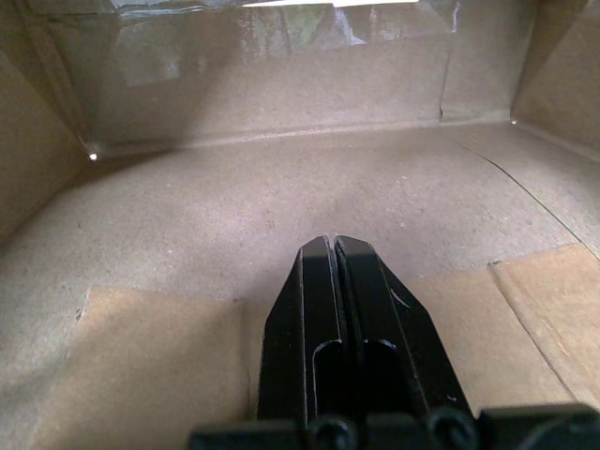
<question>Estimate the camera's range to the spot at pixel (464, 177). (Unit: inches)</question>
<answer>6.5 in or so.</answer>
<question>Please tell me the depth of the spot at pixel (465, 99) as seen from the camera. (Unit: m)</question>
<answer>About 0.209 m.</answer>
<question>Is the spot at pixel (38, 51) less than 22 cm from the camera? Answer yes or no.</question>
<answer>Yes</answer>
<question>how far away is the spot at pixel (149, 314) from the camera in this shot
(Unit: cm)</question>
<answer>About 10.4 cm from the camera.</answer>
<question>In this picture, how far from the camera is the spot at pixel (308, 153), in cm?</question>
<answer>I'd say 18.9 cm.</answer>
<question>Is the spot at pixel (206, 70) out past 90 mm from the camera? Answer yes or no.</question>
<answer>Yes</answer>
